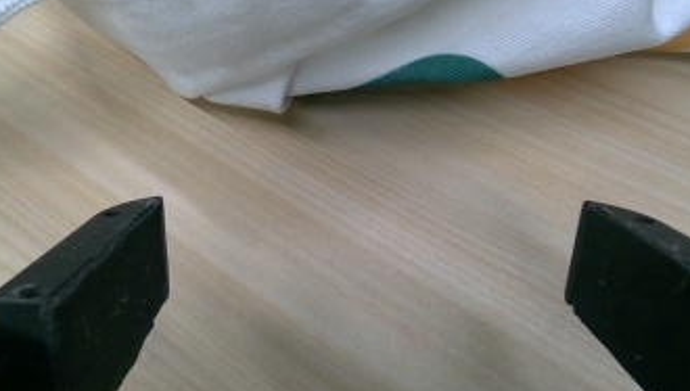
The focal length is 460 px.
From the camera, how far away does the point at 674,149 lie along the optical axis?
142mm

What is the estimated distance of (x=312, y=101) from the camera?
0.490 ft

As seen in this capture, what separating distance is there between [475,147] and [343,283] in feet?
0.194

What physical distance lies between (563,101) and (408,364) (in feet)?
0.321

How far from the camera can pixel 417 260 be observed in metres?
0.124

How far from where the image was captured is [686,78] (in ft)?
0.506

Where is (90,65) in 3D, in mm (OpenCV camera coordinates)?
(-91, -47, 156)

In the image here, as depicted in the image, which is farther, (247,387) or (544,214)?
(544,214)

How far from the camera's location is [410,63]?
12.2 cm

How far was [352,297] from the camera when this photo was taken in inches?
4.70

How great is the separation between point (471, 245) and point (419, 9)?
6.4cm

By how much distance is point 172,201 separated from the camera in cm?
13.2

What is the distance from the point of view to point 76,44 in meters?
0.161

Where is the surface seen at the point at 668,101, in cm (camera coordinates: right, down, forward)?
(10.3, -3.0, 15.0)

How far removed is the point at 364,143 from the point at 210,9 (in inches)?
2.39

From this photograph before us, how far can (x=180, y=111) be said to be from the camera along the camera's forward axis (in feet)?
0.482

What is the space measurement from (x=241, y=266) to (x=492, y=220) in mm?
71

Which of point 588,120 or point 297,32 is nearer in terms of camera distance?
point 297,32

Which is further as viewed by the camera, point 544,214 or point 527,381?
point 544,214

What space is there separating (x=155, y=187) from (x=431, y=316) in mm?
87

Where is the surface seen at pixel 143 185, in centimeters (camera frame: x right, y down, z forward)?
(-6.1, -0.3, 13.4)
